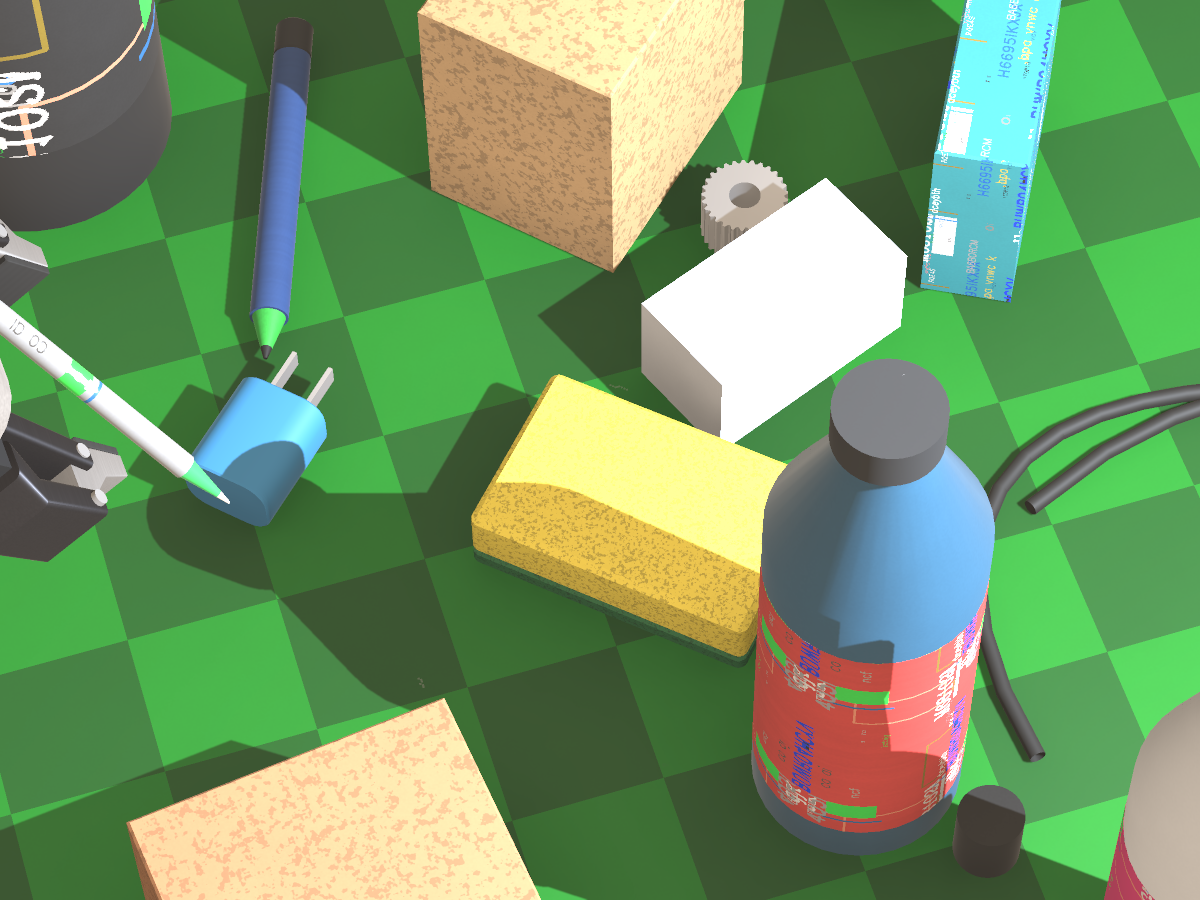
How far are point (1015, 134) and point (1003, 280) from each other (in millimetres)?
62

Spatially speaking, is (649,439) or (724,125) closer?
(649,439)

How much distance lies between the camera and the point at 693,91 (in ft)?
4.093

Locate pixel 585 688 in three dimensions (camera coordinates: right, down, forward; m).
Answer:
(-0.004, 0.071, 1.175)

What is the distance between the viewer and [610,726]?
1.169m

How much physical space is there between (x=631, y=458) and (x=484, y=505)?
0.153 ft

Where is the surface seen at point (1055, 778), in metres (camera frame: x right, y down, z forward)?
(0.133, 0.096, 1.158)

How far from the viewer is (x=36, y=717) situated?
1172mm

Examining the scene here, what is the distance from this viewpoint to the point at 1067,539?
3.939 ft

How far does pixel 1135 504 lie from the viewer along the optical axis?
120.7 centimetres

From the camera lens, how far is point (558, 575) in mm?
1181

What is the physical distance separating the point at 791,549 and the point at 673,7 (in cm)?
22.6

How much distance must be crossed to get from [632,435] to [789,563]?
165mm

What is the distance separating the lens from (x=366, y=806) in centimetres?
108.0

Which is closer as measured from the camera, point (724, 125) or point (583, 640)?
point (583, 640)

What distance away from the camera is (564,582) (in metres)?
1.183
